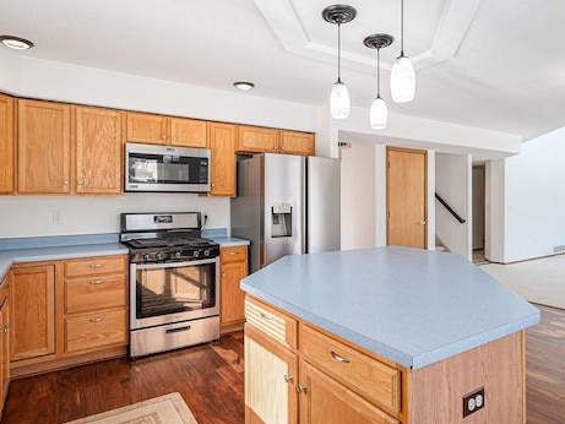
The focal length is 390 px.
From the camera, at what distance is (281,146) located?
4.07 m

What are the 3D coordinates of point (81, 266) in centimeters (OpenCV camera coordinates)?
(-150, 41, 305)

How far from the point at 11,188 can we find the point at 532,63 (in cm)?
410

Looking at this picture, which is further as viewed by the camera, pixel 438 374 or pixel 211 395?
pixel 211 395

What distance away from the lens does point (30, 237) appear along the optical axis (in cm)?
332

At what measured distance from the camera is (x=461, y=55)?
2767 mm

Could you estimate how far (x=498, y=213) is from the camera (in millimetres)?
7111

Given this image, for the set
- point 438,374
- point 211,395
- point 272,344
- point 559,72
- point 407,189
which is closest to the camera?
point 438,374

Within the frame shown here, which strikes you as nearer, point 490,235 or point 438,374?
point 438,374

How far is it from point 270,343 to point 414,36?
83.3 inches

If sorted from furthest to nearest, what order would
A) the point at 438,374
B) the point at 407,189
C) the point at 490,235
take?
1. the point at 490,235
2. the point at 407,189
3. the point at 438,374

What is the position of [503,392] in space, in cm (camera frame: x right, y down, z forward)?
(77, 63, 131)

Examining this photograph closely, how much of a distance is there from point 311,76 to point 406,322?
99.6 inches

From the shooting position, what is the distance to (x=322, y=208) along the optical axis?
3901 millimetres

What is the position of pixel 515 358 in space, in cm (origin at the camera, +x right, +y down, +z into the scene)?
(84, 53, 134)

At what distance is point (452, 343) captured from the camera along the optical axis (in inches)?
42.1

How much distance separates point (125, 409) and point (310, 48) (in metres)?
2.61

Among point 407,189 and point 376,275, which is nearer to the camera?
point 376,275

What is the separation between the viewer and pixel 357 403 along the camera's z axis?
4.08ft

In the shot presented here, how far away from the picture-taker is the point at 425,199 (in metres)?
5.92

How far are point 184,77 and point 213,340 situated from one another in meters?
2.33

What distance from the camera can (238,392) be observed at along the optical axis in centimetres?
261

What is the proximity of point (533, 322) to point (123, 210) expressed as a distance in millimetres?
3329
